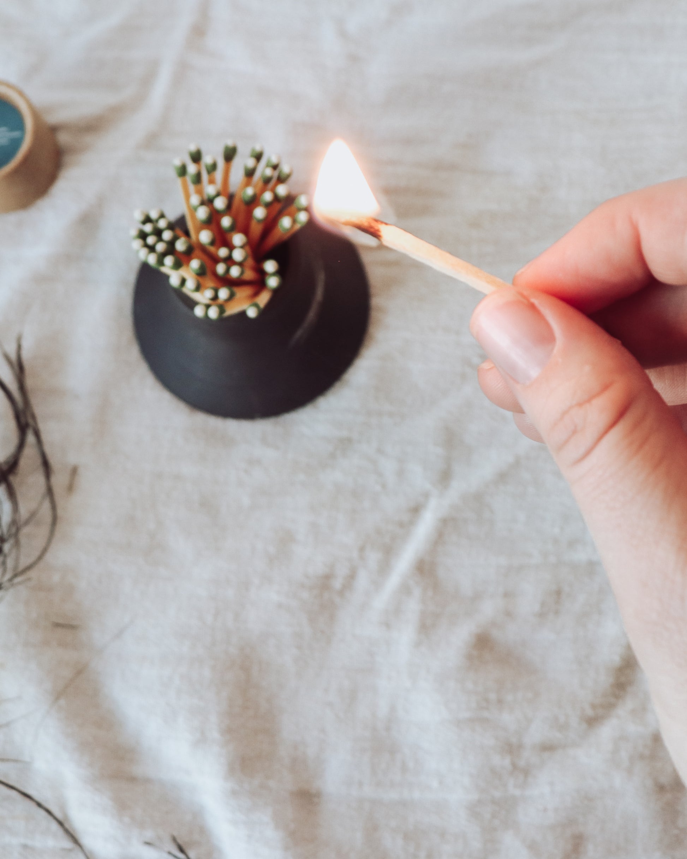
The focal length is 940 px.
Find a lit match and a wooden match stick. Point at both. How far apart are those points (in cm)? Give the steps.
Lit match: at (362, 211), depth ≈ 19.2 cm
Wooden match stick: at (425, 253), depth ≈ 17.6 cm
Offset across the image ≈ 1.6 cm
Depth offset = 19.2 − 17.6 = 1.6 cm
Total distance = √(offset across the image² + depth offset²) = √(1.6² + 1.6²) = 2.3 cm
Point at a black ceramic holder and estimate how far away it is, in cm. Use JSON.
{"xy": [265, 341], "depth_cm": 24.2}
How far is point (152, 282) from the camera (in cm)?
25.6
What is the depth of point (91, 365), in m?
0.262
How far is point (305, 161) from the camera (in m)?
0.272
